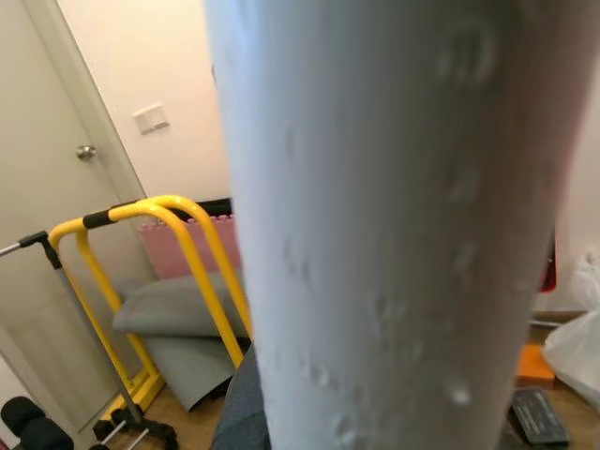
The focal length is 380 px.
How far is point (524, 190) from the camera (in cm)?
6.3
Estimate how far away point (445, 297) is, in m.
0.051
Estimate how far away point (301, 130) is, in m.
0.061
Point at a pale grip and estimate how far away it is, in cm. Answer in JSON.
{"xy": [375, 225], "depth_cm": 4.9}
